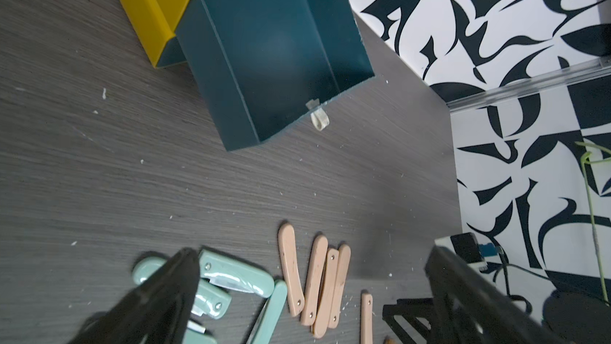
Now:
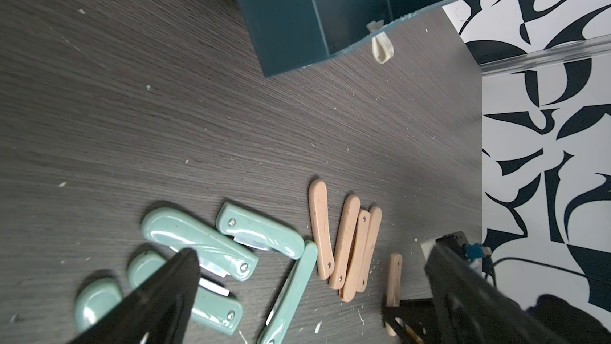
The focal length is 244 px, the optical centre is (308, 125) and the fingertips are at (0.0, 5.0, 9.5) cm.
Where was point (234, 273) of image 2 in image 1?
[210, 312]
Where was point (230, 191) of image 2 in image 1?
[207, 240]
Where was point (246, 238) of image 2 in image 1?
[220, 280]
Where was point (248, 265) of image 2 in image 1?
[222, 304]
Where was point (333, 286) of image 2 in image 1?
[304, 322]
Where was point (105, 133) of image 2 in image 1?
[108, 200]
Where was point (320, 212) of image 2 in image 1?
[288, 253]
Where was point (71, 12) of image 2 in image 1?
[88, 114]
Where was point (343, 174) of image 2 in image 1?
[312, 217]
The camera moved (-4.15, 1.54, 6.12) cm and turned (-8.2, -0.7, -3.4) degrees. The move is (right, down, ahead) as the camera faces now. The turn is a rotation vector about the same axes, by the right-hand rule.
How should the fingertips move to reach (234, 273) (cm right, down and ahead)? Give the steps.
Same point in image 1: (210, 312)
Lens distortion: small
Corrected for the turn = (210, 312) rotated by (8.2, 0.7, 3.4) degrees = (213, 256)
Shift in x = 213 − 234 = -21 px
Pixels from centre = 213 − 308 = -95 px
Depth = (focal length × move right − pixels from centre × move ahead) / shift = (244 × (-4.15) − (-95) × 6.12) / (-21) = (-1012.6 − (-581.4)) / (-21) = -431.2 / (-21) = 20.5 cm
Right of the camera ≈ -6.2 cm
Down from the camera ≈ 11.7 cm
From the fingertips = (right, down, depth) − fingertips = (-6.2, 11.7, 20.5) − (0.0, 5.0, 9.5) = (-6.2, 6.7, 11.0) cm
Would closing now pinch that exact spot? no
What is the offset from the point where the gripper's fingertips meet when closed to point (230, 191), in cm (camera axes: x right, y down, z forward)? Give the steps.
Same point in image 1: (207, 240)
Lens distortion: small
Corrected for the turn = (207, 240) rotated by (8.2, 0.7, 3.4) degrees = (210, 194)
Shift in x = 210 − 230 = -20 px
Pixels from centre = 210 − 308 = -98 px
Depth = (focal length × move right − pixels from centre × move ahead) / shift = (244 × (-4.15) − (-98) × 6.12) / (-20) = (-1012.6 − (-599.76)) / (-20) = -412.84 / (-20) = 20.6 cm
Right of the camera ≈ -6.6 cm
Down from the camera ≈ 5.3 cm
From the fingertips = (right, down, depth) − fingertips = (-6.6, 5.3, 20.6) − (0.0, 5.0, 9.5) = (-6.6, 0.3, 11.1) cm
Would closing now pinch that exact spot? no
